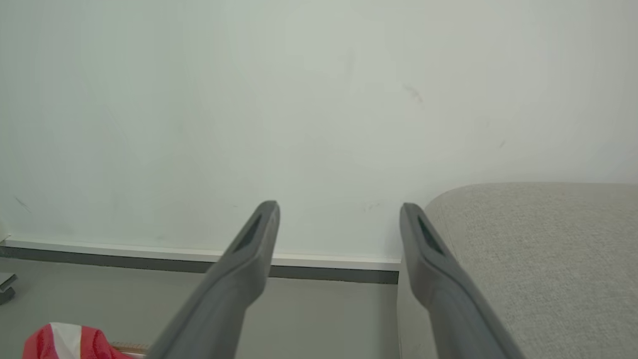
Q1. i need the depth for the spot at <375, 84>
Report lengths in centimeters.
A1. 50.2

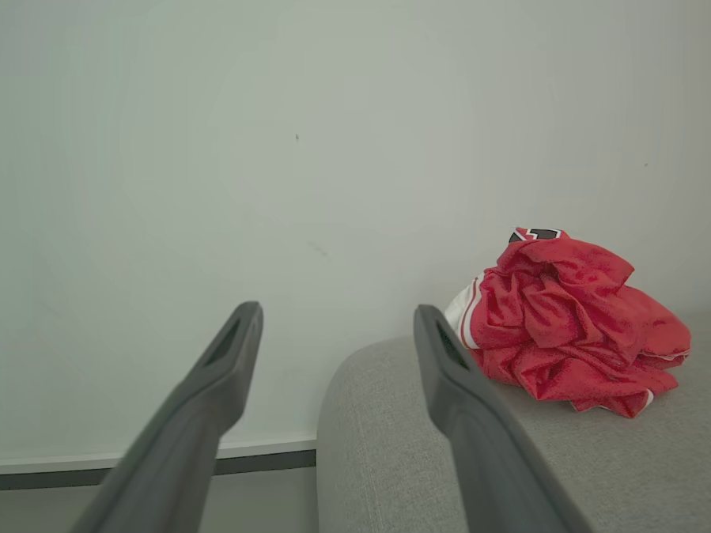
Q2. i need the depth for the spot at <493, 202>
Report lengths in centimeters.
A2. 61.1

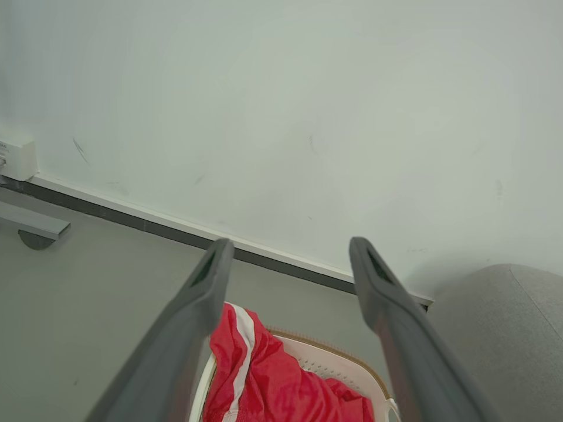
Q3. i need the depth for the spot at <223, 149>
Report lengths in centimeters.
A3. 61.5

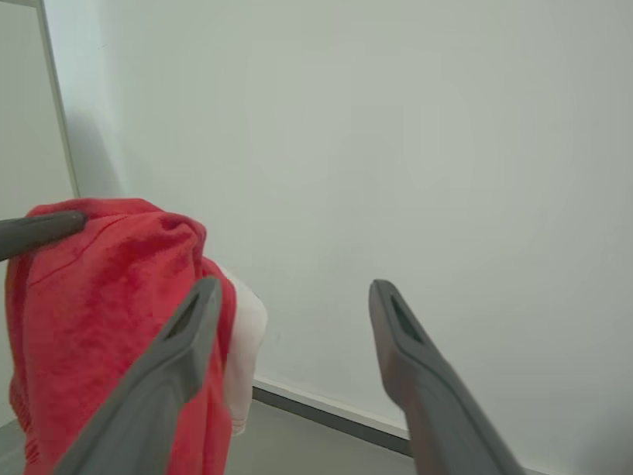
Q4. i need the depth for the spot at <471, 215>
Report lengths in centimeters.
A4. 56.4

